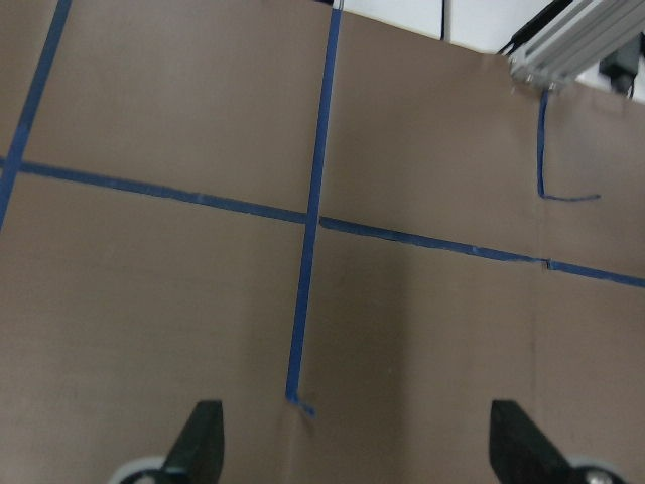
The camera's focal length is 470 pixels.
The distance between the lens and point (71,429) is 333mm.
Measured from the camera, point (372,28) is 484mm away.
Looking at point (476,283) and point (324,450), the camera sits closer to point (324,450).
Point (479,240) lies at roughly 465mm from the camera.
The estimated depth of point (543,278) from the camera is 477mm.
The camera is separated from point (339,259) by 417mm.
